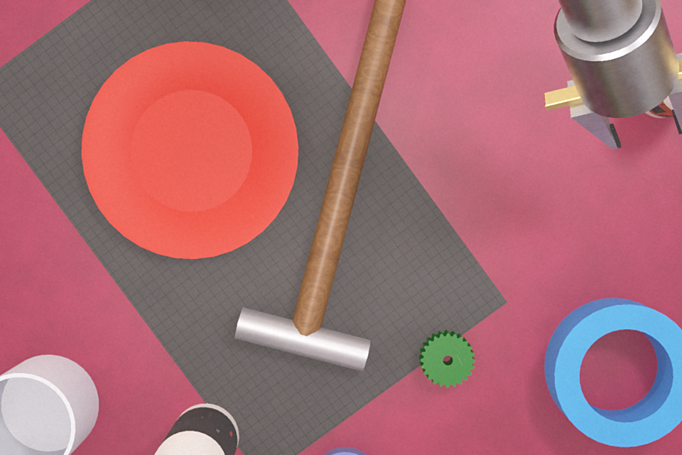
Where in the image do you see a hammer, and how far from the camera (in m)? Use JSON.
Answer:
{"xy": [334, 214], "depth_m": 0.972}

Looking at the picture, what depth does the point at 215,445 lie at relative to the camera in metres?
0.891

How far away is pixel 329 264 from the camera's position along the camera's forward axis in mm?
975

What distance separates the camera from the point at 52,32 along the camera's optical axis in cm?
98.9

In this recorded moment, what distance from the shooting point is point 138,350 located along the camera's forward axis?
3.292ft

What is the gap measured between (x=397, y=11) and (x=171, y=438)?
384mm

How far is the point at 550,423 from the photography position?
1.007 m

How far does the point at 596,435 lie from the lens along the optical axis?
3.145 ft

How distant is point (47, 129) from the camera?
99.4 cm

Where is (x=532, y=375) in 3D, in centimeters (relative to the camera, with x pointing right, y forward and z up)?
(16.2, 100.5, -12.5)

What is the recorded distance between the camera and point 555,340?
0.983 metres

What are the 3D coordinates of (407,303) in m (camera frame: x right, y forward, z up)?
(0.056, 1.001, -0.064)

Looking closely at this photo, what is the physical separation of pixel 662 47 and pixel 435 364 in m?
0.373

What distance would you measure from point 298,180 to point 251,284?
3.78 inches

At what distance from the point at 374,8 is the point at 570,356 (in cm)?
32.4
